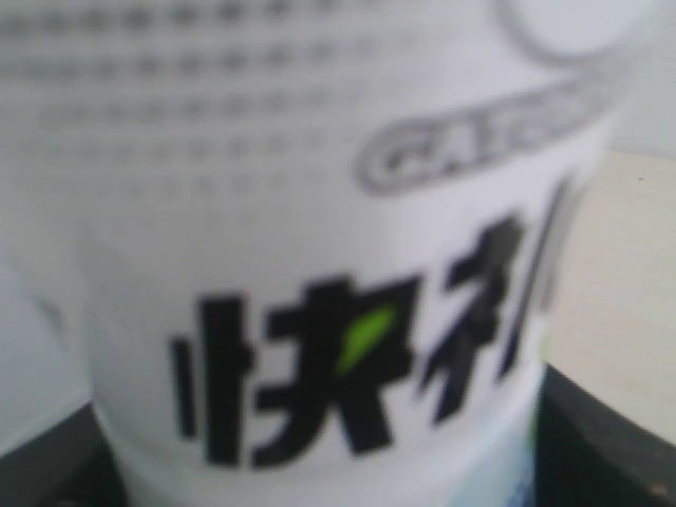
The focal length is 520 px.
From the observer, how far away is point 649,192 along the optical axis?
242 millimetres

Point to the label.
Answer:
[318, 265]

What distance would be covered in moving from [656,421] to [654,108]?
172 mm

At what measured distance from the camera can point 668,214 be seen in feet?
0.741

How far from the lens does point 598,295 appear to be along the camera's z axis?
0.620ft

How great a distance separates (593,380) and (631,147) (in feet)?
0.534

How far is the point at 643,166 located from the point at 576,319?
0.414 feet

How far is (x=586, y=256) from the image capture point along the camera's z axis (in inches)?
8.19

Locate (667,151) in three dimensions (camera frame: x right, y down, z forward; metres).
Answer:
(0.165, -0.041, 0.263)

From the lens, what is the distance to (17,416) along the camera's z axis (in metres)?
0.165

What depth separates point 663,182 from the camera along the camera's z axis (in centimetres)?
24.9

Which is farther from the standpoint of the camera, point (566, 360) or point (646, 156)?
point (646, 156)

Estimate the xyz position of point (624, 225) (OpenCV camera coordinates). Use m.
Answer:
(0.122, -0.004, 0.223)

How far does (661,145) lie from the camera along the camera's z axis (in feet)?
0.864

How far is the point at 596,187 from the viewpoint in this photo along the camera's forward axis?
24.9 centimetres

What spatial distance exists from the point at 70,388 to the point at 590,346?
17.1 centimetres

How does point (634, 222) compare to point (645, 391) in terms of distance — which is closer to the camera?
point (645, 391)
